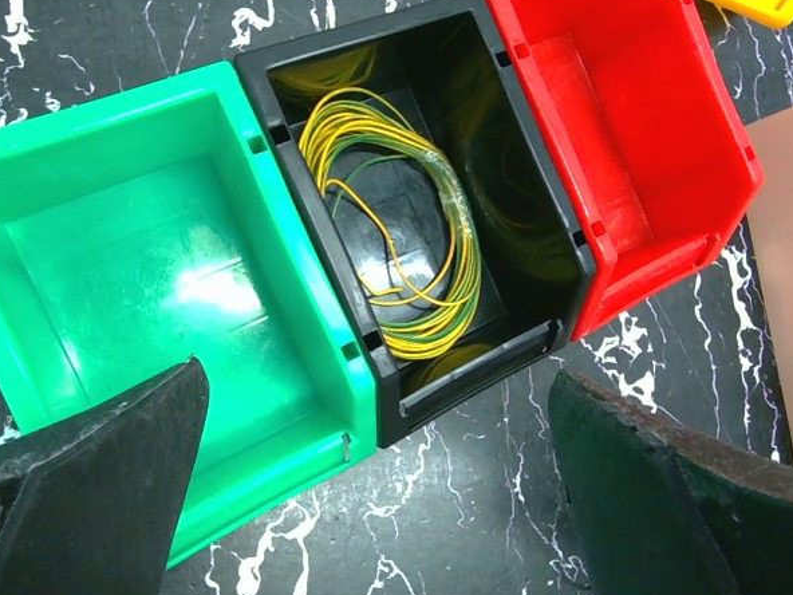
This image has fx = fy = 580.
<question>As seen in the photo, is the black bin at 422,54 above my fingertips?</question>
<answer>Yes</answer>
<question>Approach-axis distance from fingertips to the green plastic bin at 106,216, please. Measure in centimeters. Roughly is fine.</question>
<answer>Roughly 13 centimetres</answer>
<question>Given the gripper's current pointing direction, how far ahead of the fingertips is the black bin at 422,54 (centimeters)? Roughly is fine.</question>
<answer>Roughly 20 centimetres</answer>
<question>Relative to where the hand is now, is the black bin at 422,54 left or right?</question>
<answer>Right</answer>
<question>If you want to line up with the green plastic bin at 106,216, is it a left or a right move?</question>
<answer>Left</answer>
